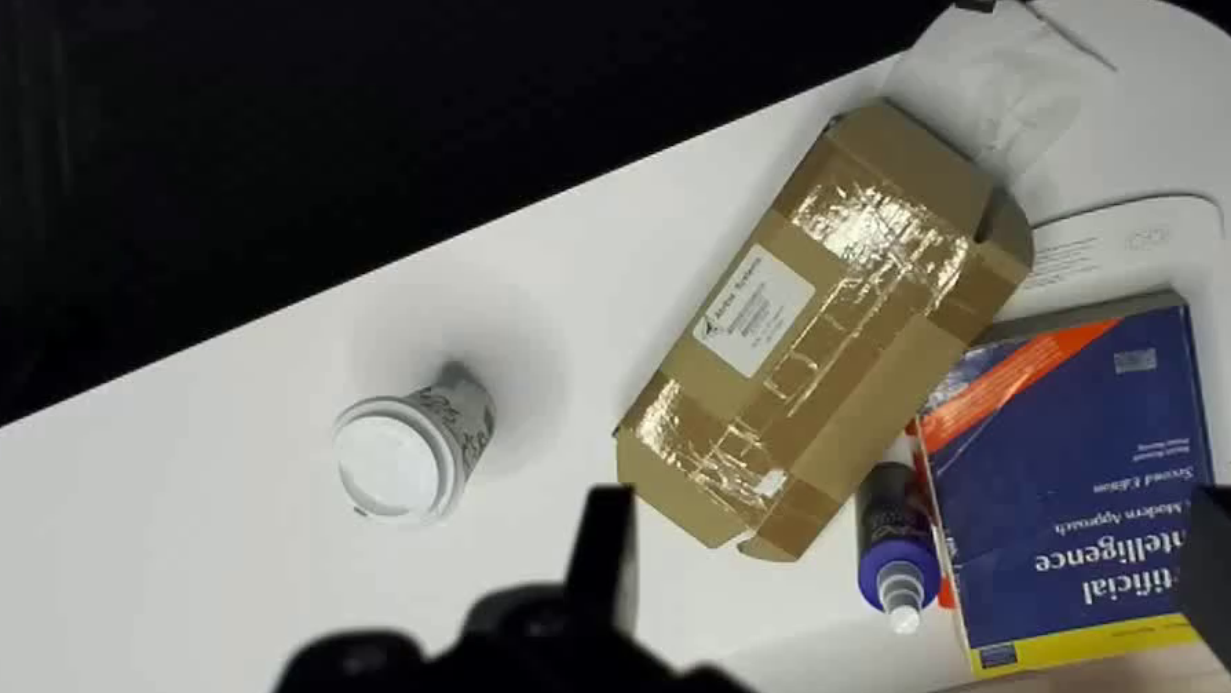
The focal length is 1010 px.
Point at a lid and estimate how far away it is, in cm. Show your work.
Pixel: (390, 462)
Edge pixels: (340, 477), (440, 457)
Span in the image = sqrt((440 - 340)**2 + (477 - 457)**2) = 102 px
Real span ~ 7.0 cm
Depth = focal length * real span / span in the image = 1010 * 7.0 / 102 = 69.3 cm
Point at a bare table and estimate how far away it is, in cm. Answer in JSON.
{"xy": [171, 569], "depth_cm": 84.0}
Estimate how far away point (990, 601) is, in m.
0.728
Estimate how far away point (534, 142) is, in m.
1.410
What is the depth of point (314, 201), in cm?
148.0
